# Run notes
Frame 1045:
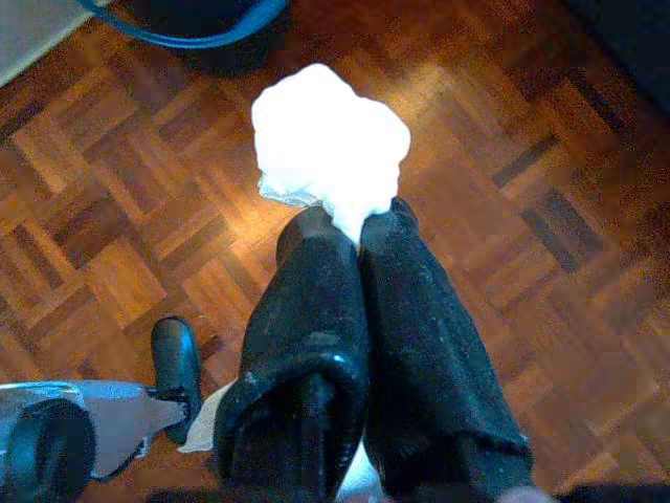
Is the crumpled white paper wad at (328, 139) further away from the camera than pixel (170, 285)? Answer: No.
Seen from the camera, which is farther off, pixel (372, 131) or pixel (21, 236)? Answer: Between pixel (372, 131) and pixel (21, 236), the one lying at greater depth is pixel (21, 236).
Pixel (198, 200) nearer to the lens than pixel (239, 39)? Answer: No.
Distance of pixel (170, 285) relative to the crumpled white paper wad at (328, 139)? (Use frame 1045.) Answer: A straight line from the crumpled white paper wad at (328, 139) to pixel (170, 285) would be 657 mm long.
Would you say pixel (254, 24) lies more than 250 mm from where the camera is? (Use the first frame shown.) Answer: Yes.
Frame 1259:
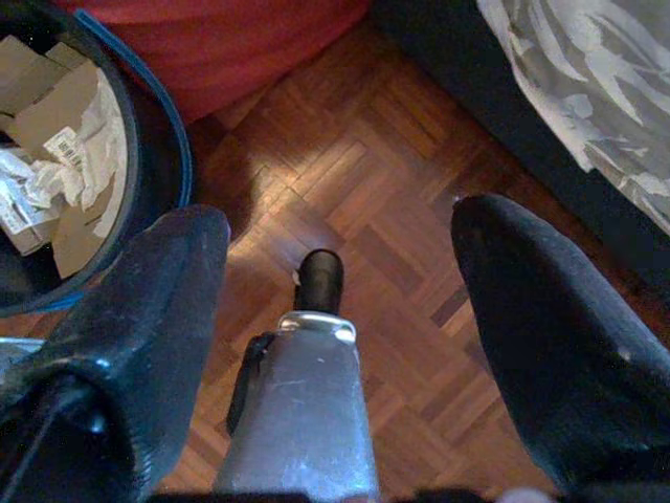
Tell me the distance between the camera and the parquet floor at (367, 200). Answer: From where the picture was taken, the parquet floor at (367, 200) is about 646 mm away.
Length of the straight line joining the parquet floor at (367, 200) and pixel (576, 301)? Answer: The straight-line distance between the parquet floor at (367, 200) and pixel (576, 301) is 590 mm.
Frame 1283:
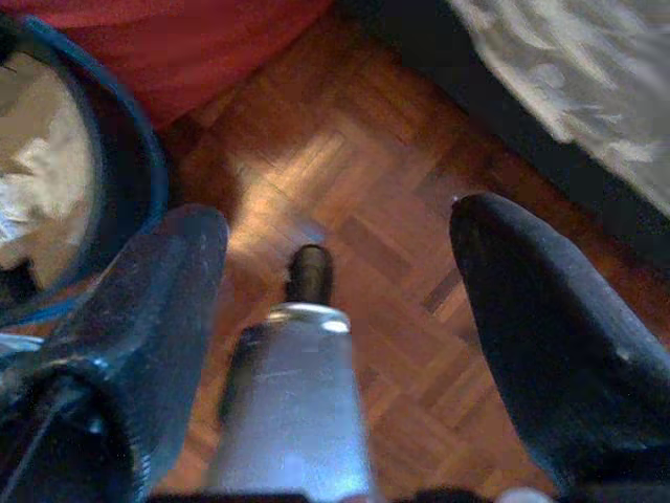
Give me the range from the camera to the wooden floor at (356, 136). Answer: Seen from the camera, the wooden floor at (356, 136) lies at a depth of 634 mm.
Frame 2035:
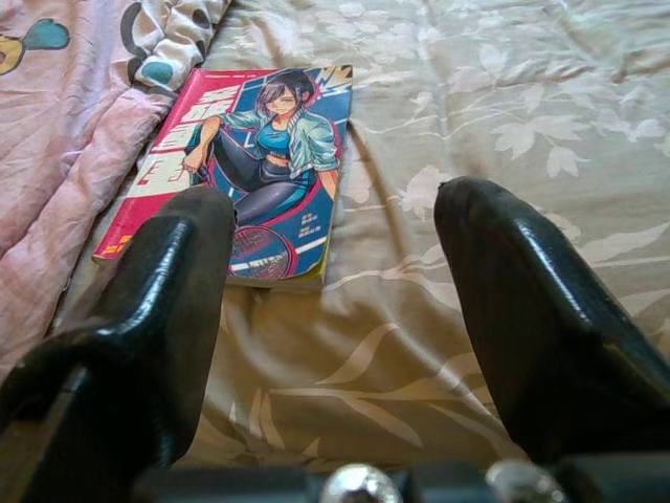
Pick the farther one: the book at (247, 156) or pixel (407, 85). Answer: Of the book at (247, 156) and pixel (407, 85), the camera is farther from pixel (407, 85).
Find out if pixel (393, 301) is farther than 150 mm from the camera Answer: Yes.
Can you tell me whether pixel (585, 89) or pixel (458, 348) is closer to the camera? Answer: Comparing how far pixel (585, 89) and pixel (458, 348) are from the camera, the nearer is pixel (458, 348).
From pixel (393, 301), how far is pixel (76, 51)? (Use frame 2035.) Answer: The actual distance between pixel (393, 301) and pixel (76, 51) is close to 343 mm.
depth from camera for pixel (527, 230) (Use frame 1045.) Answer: The distance from the camera to pixel (527, 230) comes out to 667 mm.
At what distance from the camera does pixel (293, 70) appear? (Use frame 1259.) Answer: Pixel (293, 70) has a depth from the camera of 619 mm.
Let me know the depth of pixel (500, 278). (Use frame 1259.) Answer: The camera depth at pixel (500, 278) is 79 mm.
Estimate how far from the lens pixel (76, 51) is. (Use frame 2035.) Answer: The distance from the camera to pixel (76, 51) comes out to 361 mm.
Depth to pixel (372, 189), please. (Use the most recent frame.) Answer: Measured from the camera, pixel (372, 189) is 292 mm away.
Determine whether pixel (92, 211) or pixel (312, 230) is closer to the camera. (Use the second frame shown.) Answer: The nearer to the camera, of pixel (92, 211) and pixel (312, 230), is pixel (92, 211).
